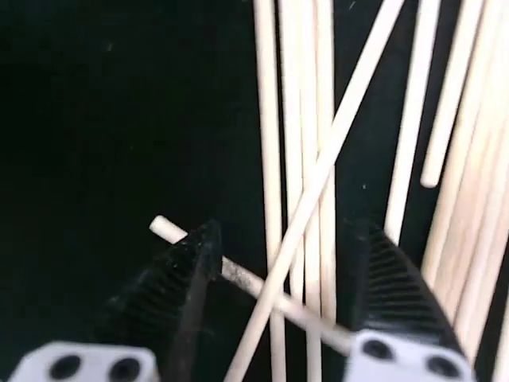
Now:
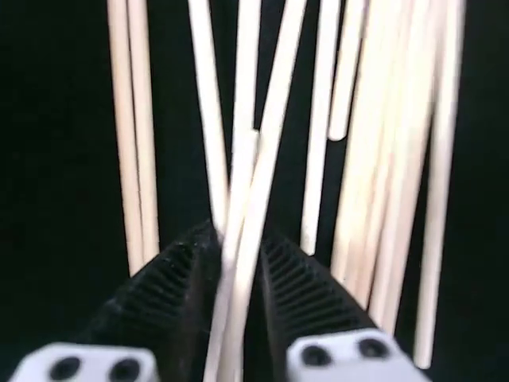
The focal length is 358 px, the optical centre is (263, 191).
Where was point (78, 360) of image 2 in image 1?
on the gripper
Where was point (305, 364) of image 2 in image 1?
on the gripper
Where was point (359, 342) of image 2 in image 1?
on the gripper
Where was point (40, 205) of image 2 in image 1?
[122, 239]
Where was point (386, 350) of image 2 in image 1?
on the gripper
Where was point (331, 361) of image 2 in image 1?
on the gripper
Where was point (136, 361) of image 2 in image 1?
on the gripper
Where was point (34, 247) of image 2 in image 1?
[111, 281]
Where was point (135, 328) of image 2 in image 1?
on the gripper
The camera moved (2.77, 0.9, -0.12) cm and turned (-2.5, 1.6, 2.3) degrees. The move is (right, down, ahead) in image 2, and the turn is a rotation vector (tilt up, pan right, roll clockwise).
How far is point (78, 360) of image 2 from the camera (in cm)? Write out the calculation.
Match in image 1: it moves with the camera, so can't triangulate
Estimated depth ≈ 7.2 cm
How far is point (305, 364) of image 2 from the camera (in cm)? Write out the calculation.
Match in image 1: it moves with the camera, so can't triangulate
Estimated depth ≈ 7.5 cm
